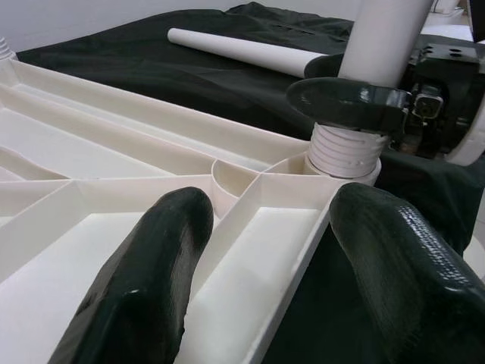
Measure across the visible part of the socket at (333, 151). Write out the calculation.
True size ≈ 4.5 cm
Opposite edges: (309, 147), (377, 159)
Apparent size = √((377 − 309)² + (159 − 147)²) = 69 px
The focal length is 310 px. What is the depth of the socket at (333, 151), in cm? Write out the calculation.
Depth = focal length × true size ÷ apparent size = 310 × 4.5 ÷ 69 = 20.2 cm
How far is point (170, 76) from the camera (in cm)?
35.6
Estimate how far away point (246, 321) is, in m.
0.138
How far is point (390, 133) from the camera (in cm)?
17.9
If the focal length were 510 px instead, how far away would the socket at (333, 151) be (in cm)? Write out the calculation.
Depth = focal length × true size ÷ apparent size = 510 × 4.5 ÷ 69 = 33.3 cm
